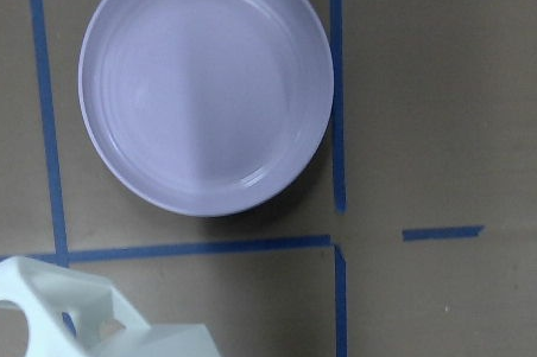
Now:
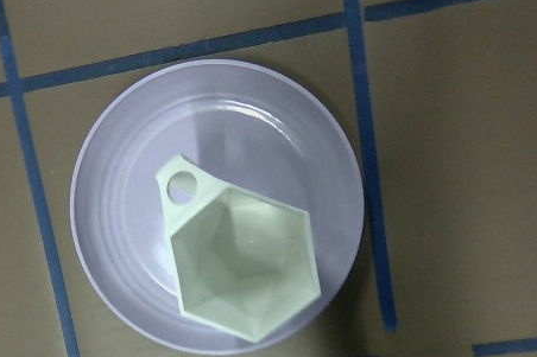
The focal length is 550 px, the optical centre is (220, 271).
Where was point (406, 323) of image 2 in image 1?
[354, 207]
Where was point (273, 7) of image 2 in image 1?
out of view
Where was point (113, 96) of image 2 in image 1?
out of view
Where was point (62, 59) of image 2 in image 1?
out of view
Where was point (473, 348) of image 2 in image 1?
[403, 233]
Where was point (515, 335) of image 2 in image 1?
[435, 224]
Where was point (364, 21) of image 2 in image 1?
out of view
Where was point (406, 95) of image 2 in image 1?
[371, 14]
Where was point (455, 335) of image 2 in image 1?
[390, 220]
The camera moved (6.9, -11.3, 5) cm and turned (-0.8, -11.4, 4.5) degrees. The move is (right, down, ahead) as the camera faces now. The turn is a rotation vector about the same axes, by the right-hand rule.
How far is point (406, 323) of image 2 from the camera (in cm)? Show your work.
Same point in image 1: (354, 207)
Lens distortion: small
Without the rotation = (354, 207) rotated by (0.8, 11.4, -4.5) degrees = (471, 179)
Parallax in y = 179 - 323 = -144 px
Pixels from centre = 179 - 271 = -92 px
Depth = (focal length * move down - pixels from centre * move ahead) / parallax = (550 * (-11.3) - (-92) * 5) / (-144) = (-6215 - (-460)) / (-144) = -5755 / (-144) = 40.0 cm
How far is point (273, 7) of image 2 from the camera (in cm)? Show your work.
Same point in image 1: out of view, so can't triangulate
Depth by eye ≈ 37.1 cm
